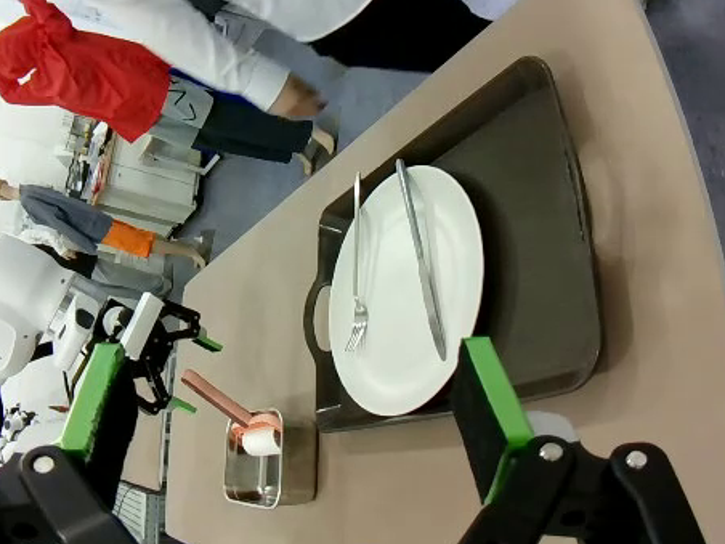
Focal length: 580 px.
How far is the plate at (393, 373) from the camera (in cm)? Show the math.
Physical size ≈ 25.2 cm
Edges: (386, 414), (427, 167)
Apparent size = √((427 − 386)² + (414 − 167)²) = 250 px
Depth = focal length × physical size ÷ apparent size = 580 × 25.2 ÷ 250 = 58.5 cm
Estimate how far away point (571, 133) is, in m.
0.454
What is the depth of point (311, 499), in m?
0.657
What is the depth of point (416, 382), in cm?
52.6
